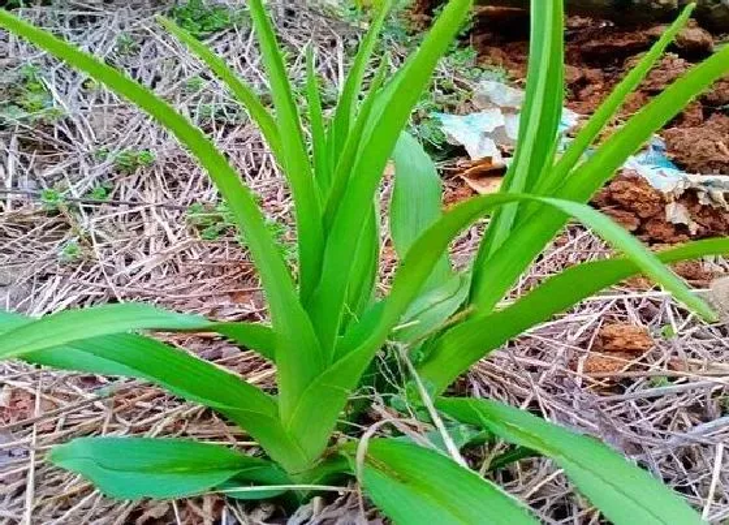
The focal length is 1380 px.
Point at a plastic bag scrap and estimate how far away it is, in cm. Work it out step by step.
Position in the image: (507, 128)
Edges: (434, 115), (728, 193)
Span in pixels = sqrt((728 - 434)^2 + (193 - 115)^2) = 304 px
Real span: about 33.6 cm
Distance from the camera = focal length * real span / span in pixels = 1380 * 33.6 / 304 = 152.5 cm
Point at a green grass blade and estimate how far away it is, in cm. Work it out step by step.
Position in the image: (412, 287)
Edges: (287, 427), (611, 220)
Span in pixels = sqrt((611 - 287)^2 + (427 - 220)^2) = 384 px
Real span: about 24.3 cm
Distance from the camera = focal length * real span / span in pixels = 1380 * 24.3 / 384 = 87.3 cm
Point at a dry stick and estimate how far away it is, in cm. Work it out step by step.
Position in the image: (432, 411)
Edges: (400, 348), (466, 468)
Span in pixels = sqrt((466 - 400)^2 + (468 - 348)^2) = 137 px
Real span: about 8.6 cm
Distance from the camera = focal length * real span / span in pixels = 1380 * 8.6 / 137 = 86.6 cm
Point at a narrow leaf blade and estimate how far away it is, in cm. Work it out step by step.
Position in the image: (158, 467)
Edges: (48, 456), (285, 477)
Span in pixels = sqrt((285 - 48)^2 + (477 - 456)^2) = 238 px
Real span: about 15.4 cm
Distance from the camera = focal length * real span / span in pixels = 1380 * 15.4 / 238 = 89.3 cm
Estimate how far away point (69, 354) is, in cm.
91.4
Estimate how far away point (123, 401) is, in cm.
103.9
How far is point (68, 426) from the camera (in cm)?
102.7
